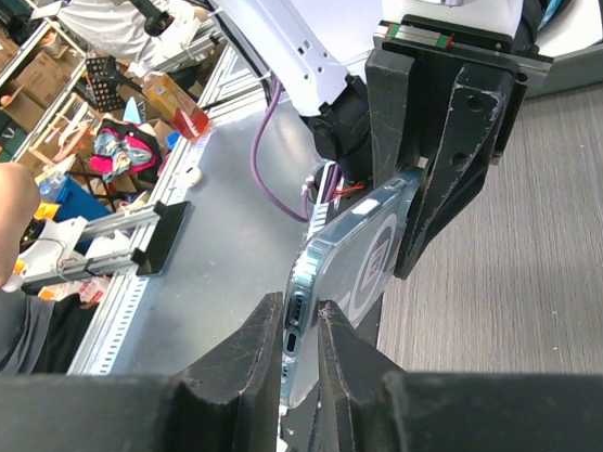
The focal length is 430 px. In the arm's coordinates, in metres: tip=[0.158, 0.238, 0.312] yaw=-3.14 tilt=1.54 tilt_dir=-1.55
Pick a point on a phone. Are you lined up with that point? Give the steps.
Phone: pixel (344, 266)
Where the gripper would land, going straight down: (300, 308)
Error right in the picture ≈ 0.014 m
Error up in the picture ≈ 0.019 m
Picture right, in the arm's axes = (cos(yaw), sin(yaw)) = (cos(-3.14), sin(-3.14)) = (-1.000, -0.002)
Picture up, in the arm's axes = (-sin(yaw), cos(yaw)) = (0.002, -1.000)
Move = error right * picture right + error up * picture up = 0.014 * (-1.000, -0.002) + 0.019 * (0.002, -1.000) = (-0.014, -0.019) m
New position = tip + move = (0.158, 0.238) + (-0.014, -0.019) = (0.144, 0.219) m
Length of the move = sqrt((-0.014)^2 + (-0.019)^2) = 0.024 m
Lined up (within 0.02 m)? 0.024 >= 0.02, so no
